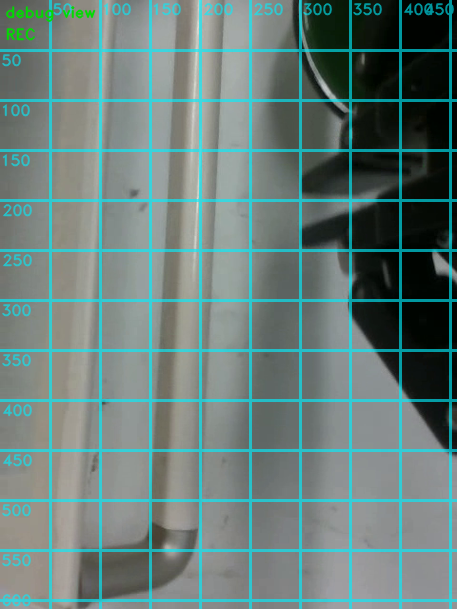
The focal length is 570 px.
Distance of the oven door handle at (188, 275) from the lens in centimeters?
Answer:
The distance from the camera to the oven door handle at (188, 275) comes out to 22.8 centimeters.
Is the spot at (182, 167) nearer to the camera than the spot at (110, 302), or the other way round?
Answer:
The nearer to the camera, of the spot at (110, 302) and the spot at (182, 167), is the spot at (182, 167).
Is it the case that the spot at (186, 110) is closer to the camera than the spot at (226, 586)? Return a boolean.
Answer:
True
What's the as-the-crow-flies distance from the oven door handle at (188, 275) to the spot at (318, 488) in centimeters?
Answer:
The estimated distance from the spot at (318, 488) to the oven door handle at (188, 275) is 16.3 centimeters.
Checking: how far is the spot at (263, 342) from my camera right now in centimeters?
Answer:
Seen from the camera, the spot at (263, 342) lies at a depth of 33.2 centimeters.
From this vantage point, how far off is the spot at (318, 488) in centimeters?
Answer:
From the look of it, the spot at (318, 488) is 32.3 centimeters from the camera.
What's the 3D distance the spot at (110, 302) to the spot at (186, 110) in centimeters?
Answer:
The segment joining the spot at (110, 302) and the spot at (186, 110) has a length of 15.2 centimeters.
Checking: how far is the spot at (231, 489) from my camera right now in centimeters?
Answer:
Measured from the camera, the spot at (231, 489) is 32.6 centimeters away.
